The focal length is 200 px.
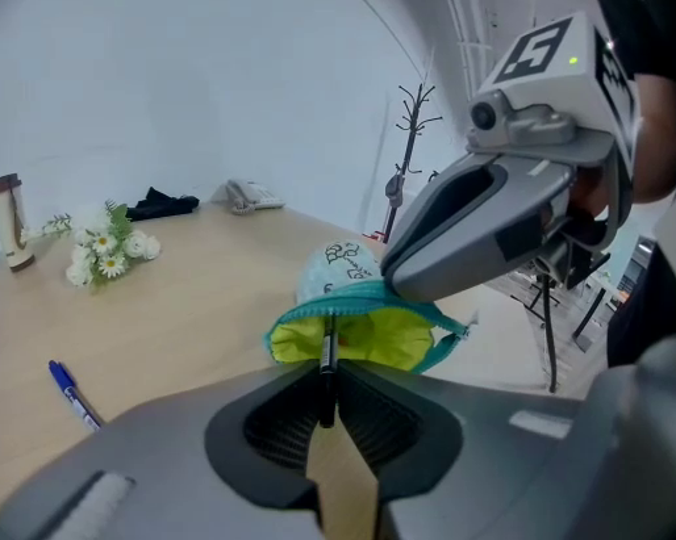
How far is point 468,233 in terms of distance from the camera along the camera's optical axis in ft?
0.261

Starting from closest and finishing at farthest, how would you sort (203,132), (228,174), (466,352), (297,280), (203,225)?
(466,352) < (297,280) < (203,225) < (203,132) < (228,174)

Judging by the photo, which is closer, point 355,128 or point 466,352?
point 466,352

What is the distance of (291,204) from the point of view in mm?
997

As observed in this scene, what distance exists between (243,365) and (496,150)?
253 mm

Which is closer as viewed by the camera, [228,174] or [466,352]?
[466,352]

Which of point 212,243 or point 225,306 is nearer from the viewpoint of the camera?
point 225,306

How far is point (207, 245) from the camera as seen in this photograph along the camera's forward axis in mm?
350

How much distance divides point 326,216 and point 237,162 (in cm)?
68.6

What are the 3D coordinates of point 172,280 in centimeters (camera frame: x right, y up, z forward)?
(-23.7, -1.6, 23.5)

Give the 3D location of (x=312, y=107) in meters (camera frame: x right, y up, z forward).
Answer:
(-0.123, 0.817, 0.820)

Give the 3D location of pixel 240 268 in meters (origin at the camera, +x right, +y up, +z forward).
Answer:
(-0.157, 0.002, 0.299)

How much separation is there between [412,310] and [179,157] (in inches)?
31.65

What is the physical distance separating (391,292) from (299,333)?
63 millimetres

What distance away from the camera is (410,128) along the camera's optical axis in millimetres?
1345

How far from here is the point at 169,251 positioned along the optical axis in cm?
30.0

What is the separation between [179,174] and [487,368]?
35.94 inches

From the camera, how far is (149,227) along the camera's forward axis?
37.3 cm

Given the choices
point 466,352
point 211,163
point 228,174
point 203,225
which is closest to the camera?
point 466,352

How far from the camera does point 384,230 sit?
192.2 cm

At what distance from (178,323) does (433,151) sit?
3030 mm

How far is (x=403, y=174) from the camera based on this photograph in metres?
1.456

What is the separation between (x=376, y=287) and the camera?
10.6 cm
